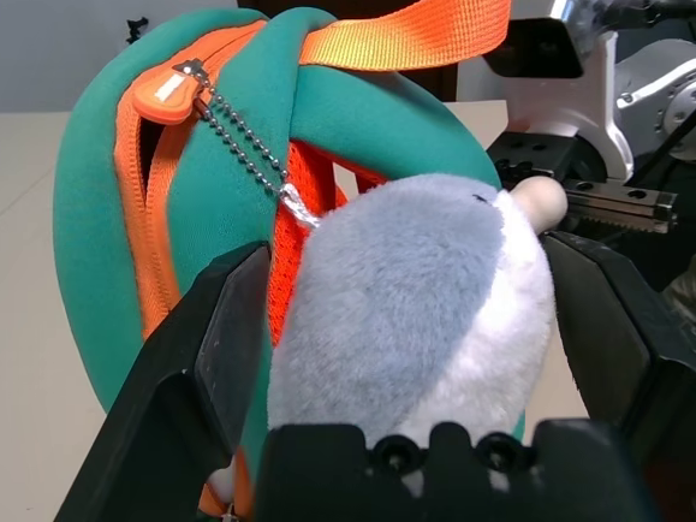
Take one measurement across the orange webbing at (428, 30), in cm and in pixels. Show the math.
Real span ≈ 6.0 cm
Opposite edges: (331, 66), (510, 1)
Span in pixels = √((510 − 331)² + (66 − 1)²) = 190 px
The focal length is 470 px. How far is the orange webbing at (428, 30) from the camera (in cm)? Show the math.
Distance from the camera = focal length × real span ÷ span in pixels = 470 × 6.0 ÷ 190 = 14.8 cm
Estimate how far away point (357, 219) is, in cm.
10.8
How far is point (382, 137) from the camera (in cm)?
14.7
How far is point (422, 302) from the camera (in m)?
0.096
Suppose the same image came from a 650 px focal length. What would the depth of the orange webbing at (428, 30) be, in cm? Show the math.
Distance from the camera = focal length × real span ÷ span in pixels = 650 × 6.0 ÷ 190 = 20.5 cm
